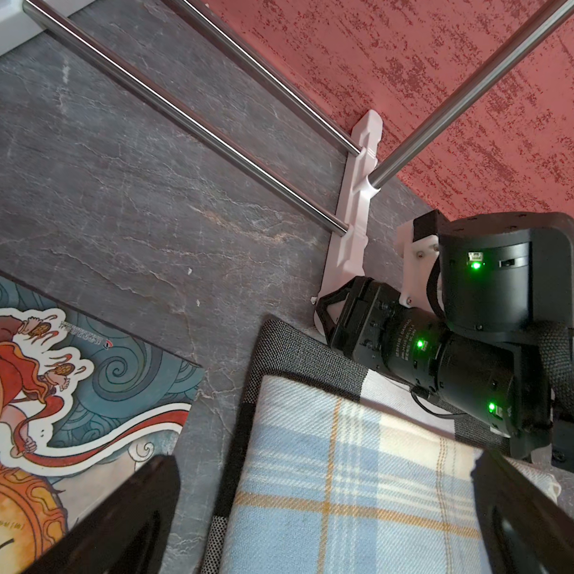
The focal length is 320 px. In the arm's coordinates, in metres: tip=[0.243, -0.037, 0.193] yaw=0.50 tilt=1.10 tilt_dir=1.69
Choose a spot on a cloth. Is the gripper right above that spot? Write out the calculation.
Cloth: at (354, 497)
Going straight down, the gripper lands at: (167, 472)
Gap right in the image: about 0.149 m
Gap up in the image: about -0.017 m
Image right, in the arm's axes = (cos(yaw), sin(yaw)) = (cos(0.50), sin(0.50)) = (0.878, 0.479)
Image up, in the arm's axes = (-sin(yaw), cos(yaw)) = (-0.479, 0.878)
Move = gap right * image right + gap up * image up = 0.149 * (0.878, 0.479) + (-0.017) * (-0.479, 0.878) = (0.139, 0.056) m
Target = tip + move = (0.243, -0.037) + (0.139, 0.056) = (0.382, 0.019) m
Distance to move = sqrt(0.139^2 + 0.056^2) = 0.150 m
Lined up (within 0.02 m)? 0.150 >= 0.02, so no
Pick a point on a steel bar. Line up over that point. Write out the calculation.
Steel bar: at (134, 80)
Going straight down, the gripper lands at: (167, 472)
Gap right in the image: about -0.105 m
Gap up in the image: about 0.325 m
Image right, in the arm's axes = (cos(yaw), sin(yaw)) = (cos(0.50), sin(0.50)) = (0.878, 0.479)
Image up, in the arm's axes = (-sin(yaw), cos(yaw)) = (-0.479, 0.878)
Move = gap right * image right + gap up * image up = -0.105 * (0.878, 0.479) + 0.325 * (-0.479, 0.878) = (-0.248, 0.235) m
Target = tip + move = (0.243, -0.037) + (-0.248, 0.235) = (-0.005, 0.198) m
Distance to move = sqrt((-0.248)^2 + 0.235^2) = 0.342 m
Lined up before the move (within 0.02 m)? 0.342 >= 0.02, so no
